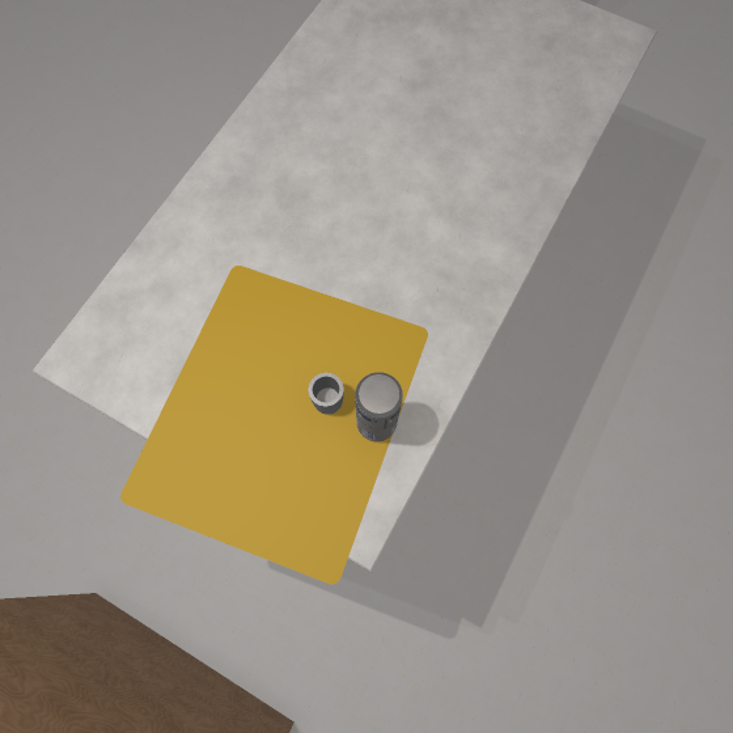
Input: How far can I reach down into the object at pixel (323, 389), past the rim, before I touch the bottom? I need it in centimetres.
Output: about 4.4 centimeters
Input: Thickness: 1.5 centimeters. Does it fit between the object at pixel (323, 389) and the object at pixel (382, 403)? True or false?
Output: true
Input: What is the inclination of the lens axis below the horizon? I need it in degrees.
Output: about 71°
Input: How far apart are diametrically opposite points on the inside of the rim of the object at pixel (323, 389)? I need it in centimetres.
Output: about 3.4 centimeters
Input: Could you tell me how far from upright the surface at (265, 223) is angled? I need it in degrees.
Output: about 90°
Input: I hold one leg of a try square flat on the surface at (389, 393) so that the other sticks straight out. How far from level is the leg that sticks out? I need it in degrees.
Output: about 90°
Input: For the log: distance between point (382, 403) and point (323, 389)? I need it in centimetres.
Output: about 15.7 centimeters
